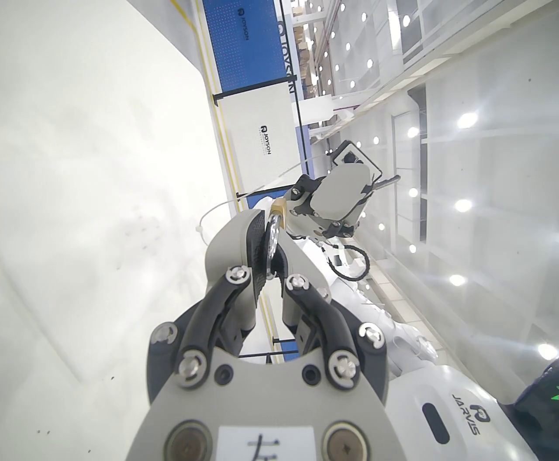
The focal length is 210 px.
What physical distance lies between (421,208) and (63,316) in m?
7.287

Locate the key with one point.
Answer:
(388, 181)

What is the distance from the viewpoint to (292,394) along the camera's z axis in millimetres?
61

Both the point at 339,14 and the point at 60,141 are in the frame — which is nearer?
the point at 60,141

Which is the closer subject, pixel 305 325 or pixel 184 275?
pixel 305 325

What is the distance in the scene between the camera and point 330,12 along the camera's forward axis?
21.579 ft

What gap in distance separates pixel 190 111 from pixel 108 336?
0.479 meters

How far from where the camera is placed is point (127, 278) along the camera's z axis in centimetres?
25.3

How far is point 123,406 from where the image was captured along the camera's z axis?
223 mm

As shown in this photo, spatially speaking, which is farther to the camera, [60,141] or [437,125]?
[437,125]

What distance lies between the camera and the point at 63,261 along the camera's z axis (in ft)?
0.593

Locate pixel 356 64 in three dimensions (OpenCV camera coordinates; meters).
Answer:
(2.817, -5.564, 6.712)

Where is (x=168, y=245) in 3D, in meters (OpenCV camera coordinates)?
(-0.173, 0.026, 0.347)

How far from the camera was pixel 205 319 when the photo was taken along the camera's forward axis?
0.074 metres

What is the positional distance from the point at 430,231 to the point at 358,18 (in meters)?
6.801

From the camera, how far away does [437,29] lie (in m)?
3.946

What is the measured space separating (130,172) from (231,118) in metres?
2.962

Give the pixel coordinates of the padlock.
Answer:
(277, 214)

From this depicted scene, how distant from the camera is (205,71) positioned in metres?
2.444
